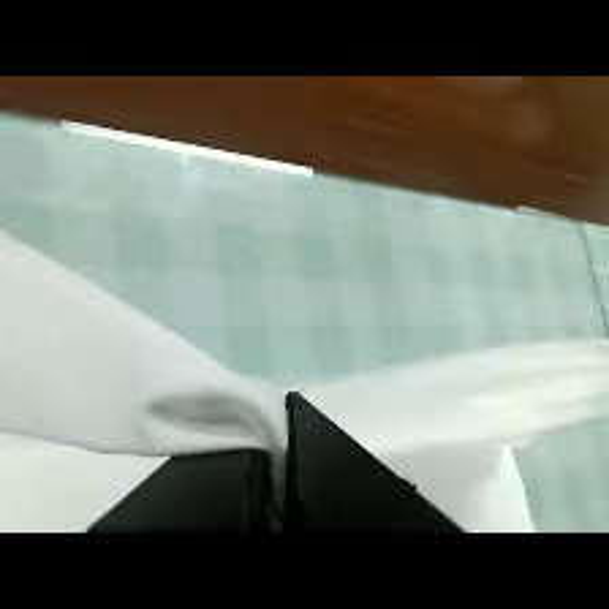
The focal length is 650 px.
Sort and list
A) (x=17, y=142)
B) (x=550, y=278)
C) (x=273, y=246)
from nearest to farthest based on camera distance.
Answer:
(x=17, y=142)
(x=273, y=246)
(x=550, y=278)

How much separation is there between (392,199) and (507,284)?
172 mm

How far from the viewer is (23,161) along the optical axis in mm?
391

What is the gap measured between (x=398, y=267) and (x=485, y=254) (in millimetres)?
139

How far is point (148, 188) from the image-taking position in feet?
1.44

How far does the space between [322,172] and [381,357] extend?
0.16m

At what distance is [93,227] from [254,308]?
0.412 ft

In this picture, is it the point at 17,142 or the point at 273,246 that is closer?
the point at 17,142

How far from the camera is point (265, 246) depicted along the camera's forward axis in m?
0.49

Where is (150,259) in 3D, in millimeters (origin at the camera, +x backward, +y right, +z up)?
(-426, -87, 36)

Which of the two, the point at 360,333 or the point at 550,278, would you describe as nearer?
the point at 360,333

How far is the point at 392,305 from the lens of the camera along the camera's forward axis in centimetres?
56.3

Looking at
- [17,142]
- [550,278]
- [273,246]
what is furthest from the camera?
[550,278]

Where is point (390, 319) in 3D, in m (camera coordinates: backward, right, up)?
(-0.555, 0.090, -0.004)

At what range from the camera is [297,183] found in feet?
1.72

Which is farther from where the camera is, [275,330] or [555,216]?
[555,216]

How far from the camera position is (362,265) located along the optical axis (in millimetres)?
553

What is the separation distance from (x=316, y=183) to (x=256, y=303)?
0.13m

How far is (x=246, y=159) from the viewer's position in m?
0.50

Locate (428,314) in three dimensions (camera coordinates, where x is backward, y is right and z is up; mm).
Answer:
(-587, 130, 1)

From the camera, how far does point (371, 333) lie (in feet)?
1.76

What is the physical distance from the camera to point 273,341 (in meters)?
0.47

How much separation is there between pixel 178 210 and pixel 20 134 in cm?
10.9
